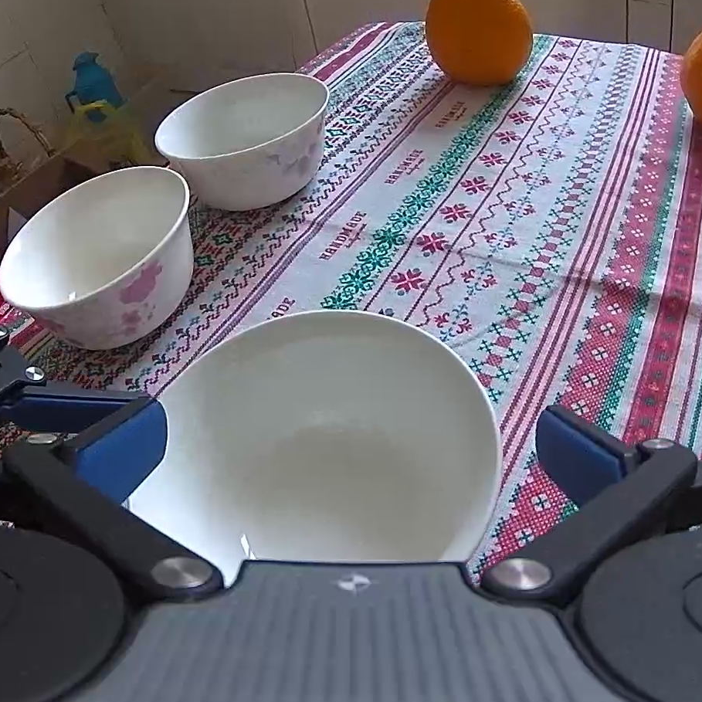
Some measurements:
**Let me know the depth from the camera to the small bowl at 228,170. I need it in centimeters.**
Approx. 30.5 centimeters.

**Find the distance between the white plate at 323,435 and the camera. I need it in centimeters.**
Approx. 18.3 centimeters.

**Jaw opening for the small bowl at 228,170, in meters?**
Approx. 0.088 meters.

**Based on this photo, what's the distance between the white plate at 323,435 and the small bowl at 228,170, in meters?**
Approx. 0.174 meters.

